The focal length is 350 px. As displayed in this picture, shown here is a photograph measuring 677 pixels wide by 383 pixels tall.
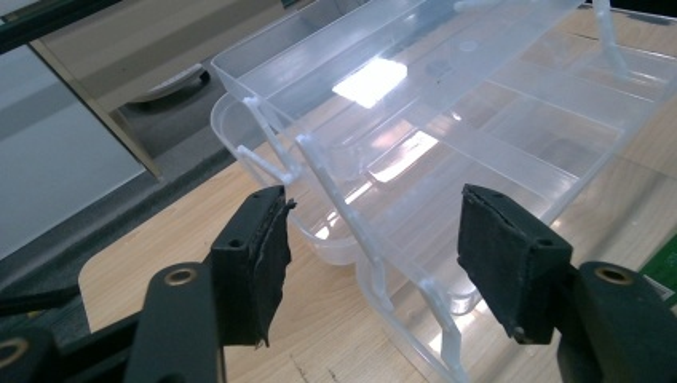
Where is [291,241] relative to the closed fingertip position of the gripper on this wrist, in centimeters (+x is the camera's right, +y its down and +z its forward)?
(-6.2, 5.4, 26.5)

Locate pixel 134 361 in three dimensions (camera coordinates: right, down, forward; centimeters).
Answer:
(-2.9, 2.4, 4.9)

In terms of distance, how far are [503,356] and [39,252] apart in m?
1.560

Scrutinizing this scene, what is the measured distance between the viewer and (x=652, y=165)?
349 mm

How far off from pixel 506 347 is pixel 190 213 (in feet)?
1.211

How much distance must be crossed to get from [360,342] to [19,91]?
1251 millimetres

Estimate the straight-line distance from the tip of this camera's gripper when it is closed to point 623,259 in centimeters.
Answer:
30.5

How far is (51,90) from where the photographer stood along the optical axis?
104.3 cm

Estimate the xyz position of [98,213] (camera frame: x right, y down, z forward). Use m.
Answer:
(-0.922, 0.086, 1.315)

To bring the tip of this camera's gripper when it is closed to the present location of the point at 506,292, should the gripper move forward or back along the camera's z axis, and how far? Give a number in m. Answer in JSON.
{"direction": "back", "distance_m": 0.033}

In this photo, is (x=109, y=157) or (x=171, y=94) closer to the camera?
(x=109, y=157)

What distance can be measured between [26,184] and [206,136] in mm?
630

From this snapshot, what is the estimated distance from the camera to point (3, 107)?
3.271 feet

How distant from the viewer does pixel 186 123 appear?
1611 mm

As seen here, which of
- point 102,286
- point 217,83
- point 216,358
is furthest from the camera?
point 217,83

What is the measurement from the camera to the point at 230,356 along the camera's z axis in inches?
12.29

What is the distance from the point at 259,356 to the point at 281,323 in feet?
0.110

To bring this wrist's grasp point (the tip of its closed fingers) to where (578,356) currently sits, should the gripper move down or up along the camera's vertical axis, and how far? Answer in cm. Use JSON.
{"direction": "down", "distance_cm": 2.8}

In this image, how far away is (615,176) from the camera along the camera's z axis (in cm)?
34.8

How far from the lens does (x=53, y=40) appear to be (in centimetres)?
100.9

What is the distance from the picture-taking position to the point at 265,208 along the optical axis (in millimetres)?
88

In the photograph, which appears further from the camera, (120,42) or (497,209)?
(120,42)

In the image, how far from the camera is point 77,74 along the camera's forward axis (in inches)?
42.71

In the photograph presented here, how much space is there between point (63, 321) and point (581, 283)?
139.3cm

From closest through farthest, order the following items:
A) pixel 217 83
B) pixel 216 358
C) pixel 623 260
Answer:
1. pixel 216 358
2. pixel 623 260
3. pixel 217 83

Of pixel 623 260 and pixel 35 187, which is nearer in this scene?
pixel 623 260

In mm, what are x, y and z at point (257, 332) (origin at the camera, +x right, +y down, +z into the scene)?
(-18, 31, 76)
